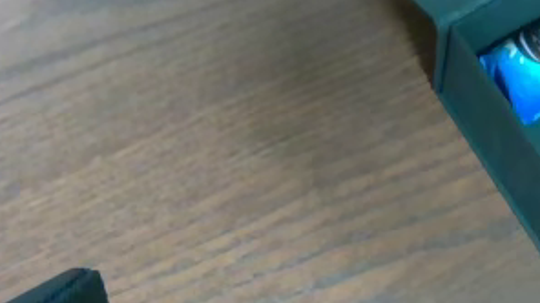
1. Give me the range from the camera to point (15, 42). (Unit: centimetres) No need to be exact. Spell it out.
Thirty-nine centimetres.
2. How far is point (480, 252) from where the picture was taken (centimetres)? No need to be exact. Spell it out.
Thirty centimetres.
3. How far does point (188, 70) lie from the point of view of this shot (centimetres)? No need to be exact. Spell it out.
Thirty-six centimetres.
4. Point (188, 70) and point (15, 42): distance (centimetres)? No need to be exact. Spell it out.
Eleven centimetres.
5. Could you estimate how far point (362, 48) is from the camera (centimetres)? No need to be exact. Spell it out.
Thirty-four centimetres.
6. Could you estimate how far point (135, 19) is from the camera (centimetres)? No need to be exact. Spell it out.
Thirty-eight centimetres.
7. Does the gap between the lens and point (154, 17) exceed 63 centimetres?
No.
